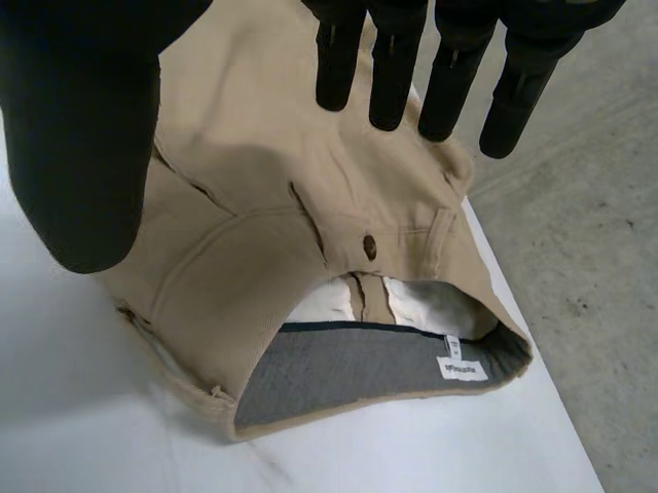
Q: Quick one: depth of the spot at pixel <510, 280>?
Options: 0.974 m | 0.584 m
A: 0.584 m
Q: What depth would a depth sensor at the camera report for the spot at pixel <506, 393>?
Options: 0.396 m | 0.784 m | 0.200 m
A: 0.396 m
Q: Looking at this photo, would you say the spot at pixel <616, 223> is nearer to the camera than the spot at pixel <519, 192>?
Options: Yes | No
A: Yes
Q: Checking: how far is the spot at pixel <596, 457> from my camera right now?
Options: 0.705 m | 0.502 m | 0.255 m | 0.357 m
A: 0.502 m
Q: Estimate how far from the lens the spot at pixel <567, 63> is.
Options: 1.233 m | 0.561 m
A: 0.561 m
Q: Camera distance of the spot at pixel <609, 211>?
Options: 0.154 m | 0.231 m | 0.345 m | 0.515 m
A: 0.515 m
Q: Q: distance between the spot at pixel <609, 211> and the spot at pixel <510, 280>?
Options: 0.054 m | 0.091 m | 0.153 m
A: 0.153 m
